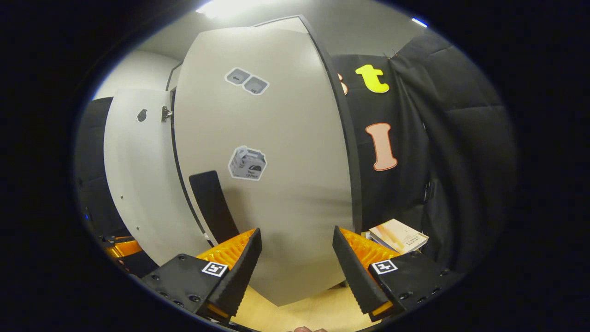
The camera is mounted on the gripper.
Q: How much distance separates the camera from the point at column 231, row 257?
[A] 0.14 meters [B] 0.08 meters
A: B
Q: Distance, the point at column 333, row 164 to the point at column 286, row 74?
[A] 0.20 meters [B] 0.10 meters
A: A
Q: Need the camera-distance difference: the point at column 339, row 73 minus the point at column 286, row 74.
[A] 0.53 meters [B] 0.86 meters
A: A
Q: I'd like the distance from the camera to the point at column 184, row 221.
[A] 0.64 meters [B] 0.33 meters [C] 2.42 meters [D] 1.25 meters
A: B
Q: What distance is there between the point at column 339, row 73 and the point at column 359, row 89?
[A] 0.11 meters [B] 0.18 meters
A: B
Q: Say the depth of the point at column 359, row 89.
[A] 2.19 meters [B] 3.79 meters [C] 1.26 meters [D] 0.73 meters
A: D
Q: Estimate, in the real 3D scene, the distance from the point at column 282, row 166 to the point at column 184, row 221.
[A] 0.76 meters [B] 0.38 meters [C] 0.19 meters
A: B
